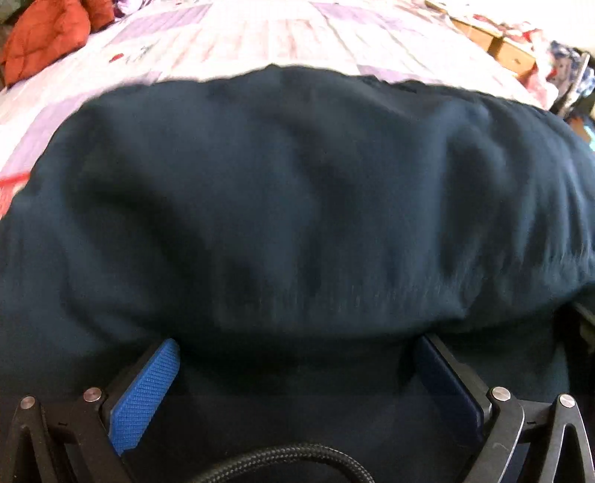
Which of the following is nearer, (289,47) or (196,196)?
(196,196)

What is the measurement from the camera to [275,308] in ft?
0.295

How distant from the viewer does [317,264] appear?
0.296 feet

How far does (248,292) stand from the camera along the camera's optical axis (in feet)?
0.296

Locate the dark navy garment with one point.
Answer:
[298, 207]

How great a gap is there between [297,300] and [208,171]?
6.3cm

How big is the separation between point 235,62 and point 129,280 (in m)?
0.310

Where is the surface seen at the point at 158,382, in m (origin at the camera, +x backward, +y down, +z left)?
(-0.072, 0.058, 0.055)

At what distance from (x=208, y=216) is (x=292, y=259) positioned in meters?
0.037

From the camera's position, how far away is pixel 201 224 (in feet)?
0.288

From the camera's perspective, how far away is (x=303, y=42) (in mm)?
284

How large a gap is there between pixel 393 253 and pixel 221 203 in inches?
2.82

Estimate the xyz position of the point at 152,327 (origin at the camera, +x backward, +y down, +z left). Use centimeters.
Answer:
(-9.2, 4.1, 6.7)

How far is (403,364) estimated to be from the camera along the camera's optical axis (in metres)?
0.096

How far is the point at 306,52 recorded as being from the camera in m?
0.268

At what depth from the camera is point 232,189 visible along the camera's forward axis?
8.8cm
